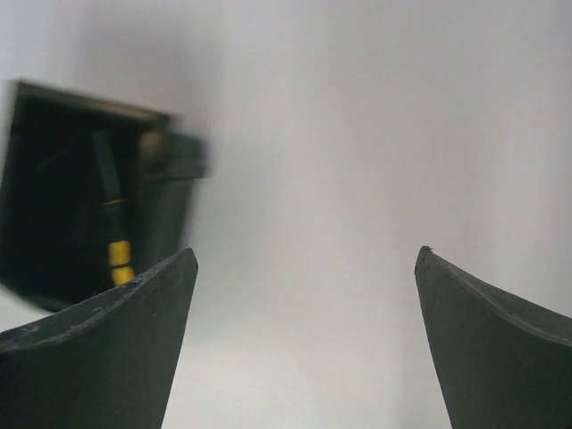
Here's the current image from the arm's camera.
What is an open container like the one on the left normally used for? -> It is normally used for holding or storing items.
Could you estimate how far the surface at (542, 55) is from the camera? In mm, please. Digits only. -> 273
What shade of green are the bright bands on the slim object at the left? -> They aren't green; they're yellow.
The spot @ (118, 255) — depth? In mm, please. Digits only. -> 330
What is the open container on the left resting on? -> The open container is resting on a plain, pale surface.
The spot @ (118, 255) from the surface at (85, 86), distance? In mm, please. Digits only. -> 147
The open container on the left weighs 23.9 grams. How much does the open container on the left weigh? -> The open container weighs 23.9 grams.
